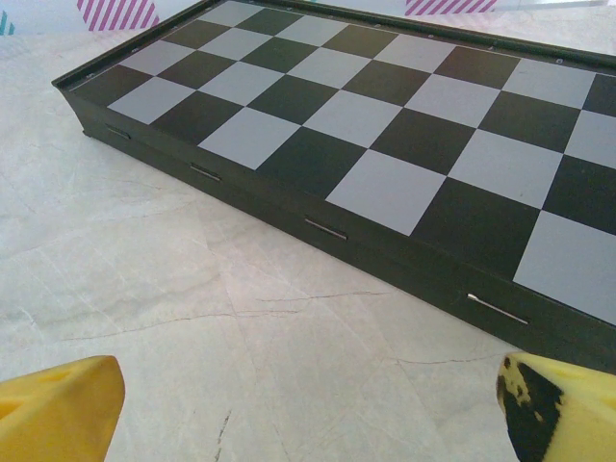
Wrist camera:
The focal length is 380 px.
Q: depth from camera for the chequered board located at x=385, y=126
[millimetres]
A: 196
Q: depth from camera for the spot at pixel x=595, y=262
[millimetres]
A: 137
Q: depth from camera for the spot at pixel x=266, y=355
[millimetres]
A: 166
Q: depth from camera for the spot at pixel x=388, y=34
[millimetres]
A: 261
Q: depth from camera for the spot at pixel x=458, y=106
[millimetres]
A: 202
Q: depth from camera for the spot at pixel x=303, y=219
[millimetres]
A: 185
